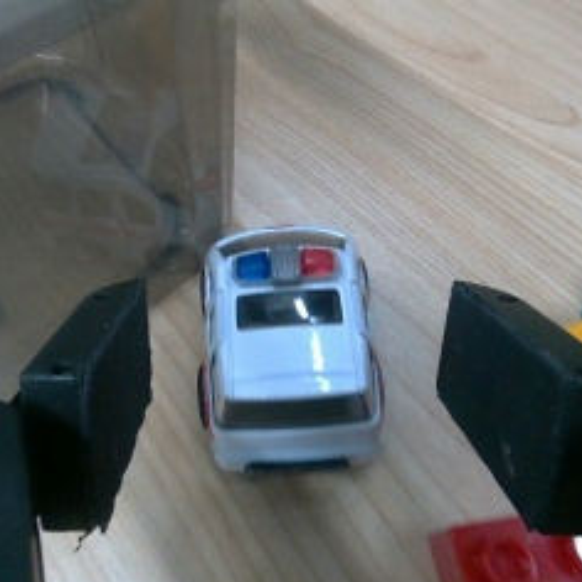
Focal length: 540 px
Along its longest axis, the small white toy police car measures 1.8 inches.
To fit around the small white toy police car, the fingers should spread 1.1 inches.
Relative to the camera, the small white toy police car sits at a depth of 3.6 inches.
